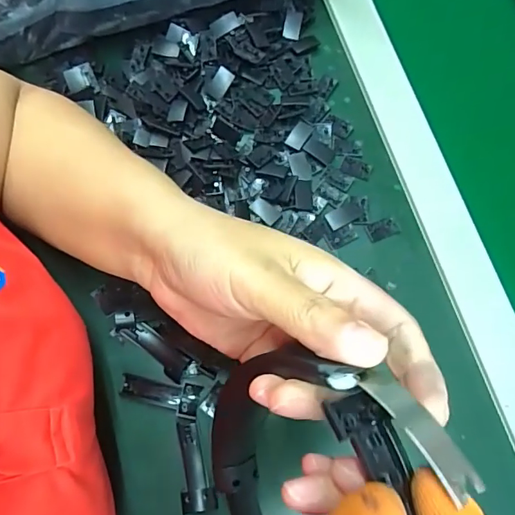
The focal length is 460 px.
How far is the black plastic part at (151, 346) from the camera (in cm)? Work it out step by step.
Opposite edges: (113, 315), (186, 373)
Actual size: about 7.1 cm
Size in the image = sqrt((186 - 113)^2 + (373 - 315)^2) = 93 px
Depth = focal length * actual size / size in the image = 460 * 7.1 / 93 = 35.1 cm
